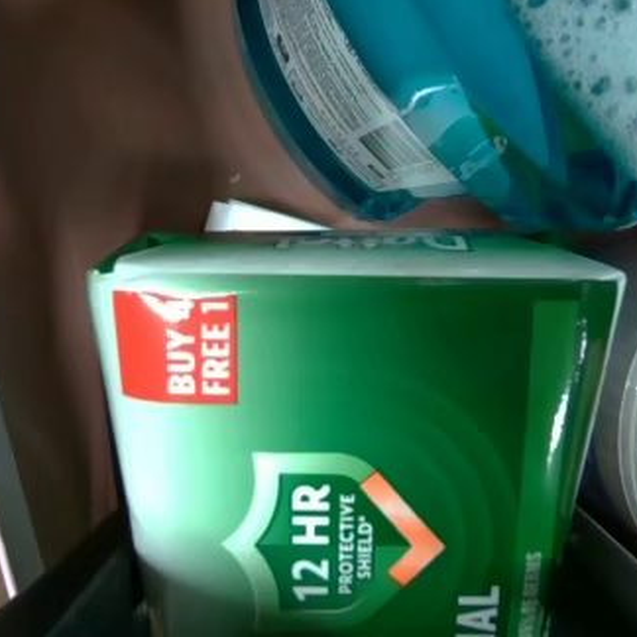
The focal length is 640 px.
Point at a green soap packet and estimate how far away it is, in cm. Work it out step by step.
Position in the image: (354, 372)
Endpoints: (115, 435), (588, 435)
Size in the image = 588 - 115 = 473 px
Physical size ≈ 4.9 cm
Distance from the camera = focal length × physical size / size in the image = 640 × 4.9 / 473 = 6.6 cm
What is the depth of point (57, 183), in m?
0.170
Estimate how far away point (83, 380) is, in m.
0.175
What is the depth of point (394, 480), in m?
0.066
